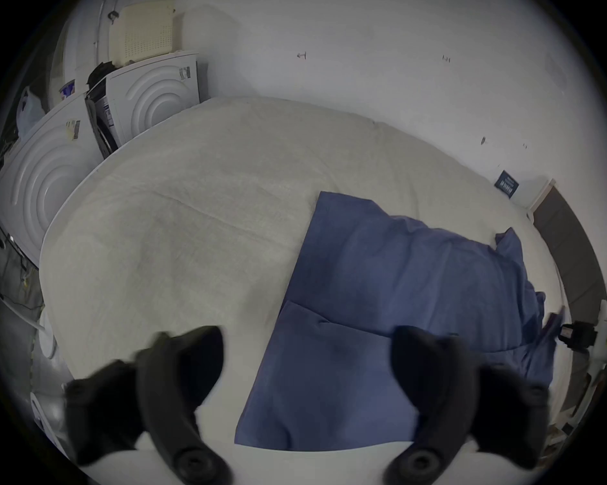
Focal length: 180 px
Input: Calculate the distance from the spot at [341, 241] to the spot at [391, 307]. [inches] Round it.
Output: 4 inches
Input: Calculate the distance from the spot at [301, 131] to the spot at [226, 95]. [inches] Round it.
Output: 34 inches
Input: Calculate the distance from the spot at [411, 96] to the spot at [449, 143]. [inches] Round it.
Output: 12 inches
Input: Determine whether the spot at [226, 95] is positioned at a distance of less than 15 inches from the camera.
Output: no
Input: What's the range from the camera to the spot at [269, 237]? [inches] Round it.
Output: 9 inches
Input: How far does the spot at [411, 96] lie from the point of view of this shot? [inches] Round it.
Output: 22 inches
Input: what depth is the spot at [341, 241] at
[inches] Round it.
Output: 9 inches
